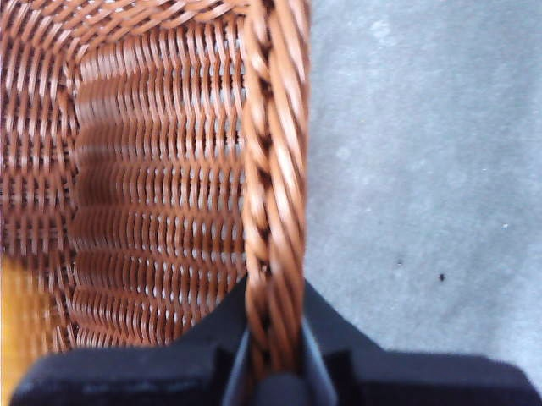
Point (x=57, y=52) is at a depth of two hundred thirty-two millimetres.
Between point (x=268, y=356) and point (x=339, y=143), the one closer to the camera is point (x=268, y=356).
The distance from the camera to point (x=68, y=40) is two hundred twenty-eight millimetres.
